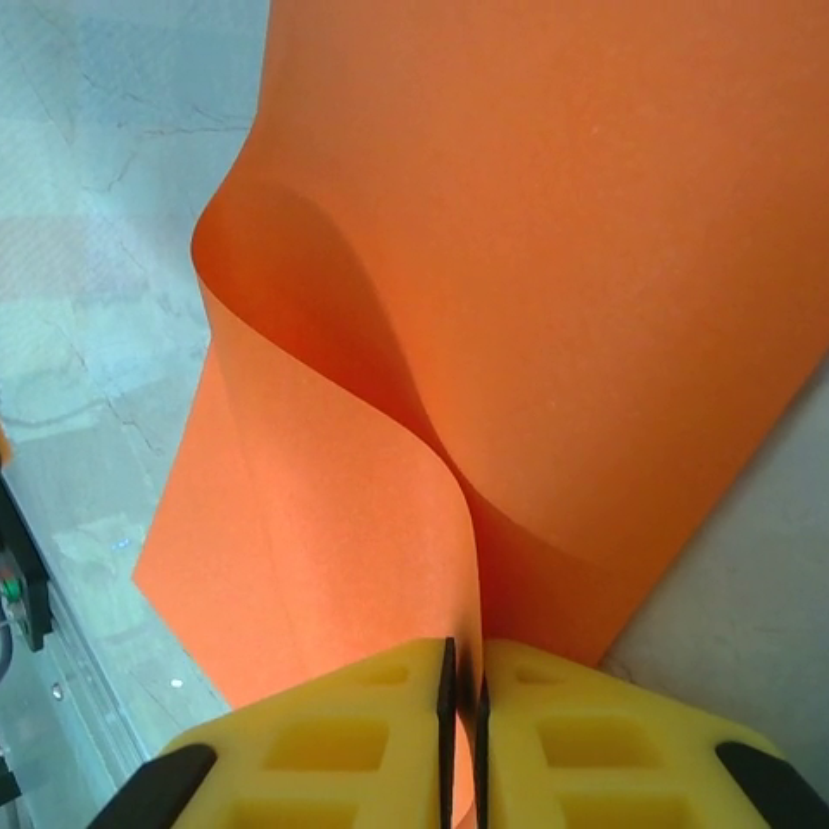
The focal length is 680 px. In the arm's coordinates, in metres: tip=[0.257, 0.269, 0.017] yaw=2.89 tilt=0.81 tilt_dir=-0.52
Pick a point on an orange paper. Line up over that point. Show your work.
Orange paper: at (531, 254)
Where the gripper would land: (498, 650)
Offset right in the picture: about 0.008 m
Offset up in the picture: about 0.056 m
Picture right, in the arm's axes = (cos(yaw), sin(yaw)) = (cos(2.89), sin(2.89)) = (-0.969, 0.249)
Picture up, in the arm's axes = (-sin(yaw), cos(yaw)) = (-0.249, -0.969)
Move = offset right * picture right + offset up * picture up = 0.008 * (-0.969, 0.249) + 0.056 * (-0.249, -0.969) = (-0.022, -0.052) m
Goal = tip + move = (0.257, 0.269) + (-0.022, -0.052) = (0.235, 0.217) m
Length of the move = sqrt((-0.022)^2 + (-0.052)^2) = 0.056 m
Already lined up (within 0.02 m)? 0.056 >= 0.02, so no
